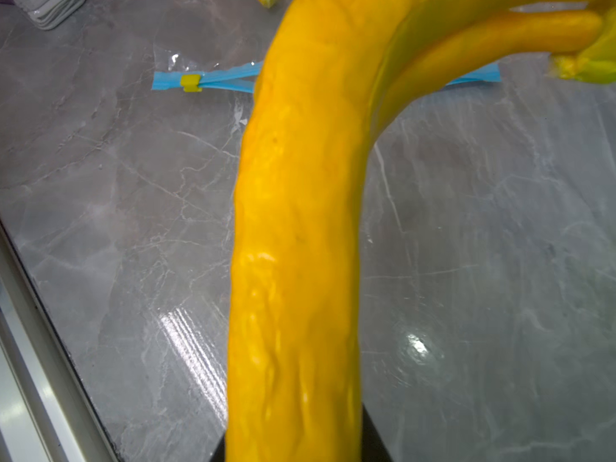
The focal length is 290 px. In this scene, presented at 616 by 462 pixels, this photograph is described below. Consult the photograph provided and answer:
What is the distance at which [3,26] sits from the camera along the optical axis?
0.303 meters

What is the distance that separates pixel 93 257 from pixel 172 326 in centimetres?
8.4

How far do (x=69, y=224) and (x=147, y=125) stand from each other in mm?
98

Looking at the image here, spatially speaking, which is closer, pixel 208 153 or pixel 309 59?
pixel 309 59

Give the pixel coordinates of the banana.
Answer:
(299, 245)

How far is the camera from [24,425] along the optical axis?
0.596 feet

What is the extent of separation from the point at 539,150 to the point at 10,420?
39.9cm

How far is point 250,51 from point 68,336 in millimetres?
259

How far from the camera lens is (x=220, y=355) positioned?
0.184 m

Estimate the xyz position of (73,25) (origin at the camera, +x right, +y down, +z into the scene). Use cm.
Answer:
(-24.7, -20.2, 29.3)

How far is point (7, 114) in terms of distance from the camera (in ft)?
0.866

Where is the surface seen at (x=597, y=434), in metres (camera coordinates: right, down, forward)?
(0.154, 0.101, 0.156)

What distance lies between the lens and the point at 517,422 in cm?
16.0

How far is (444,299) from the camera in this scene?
0.182 m

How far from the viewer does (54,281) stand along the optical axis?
210mm

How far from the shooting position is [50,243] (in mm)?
219

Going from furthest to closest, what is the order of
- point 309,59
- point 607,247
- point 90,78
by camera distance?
point 90,78 → point 607,247 → point 309,59

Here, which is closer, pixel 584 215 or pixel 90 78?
pixel 584 215
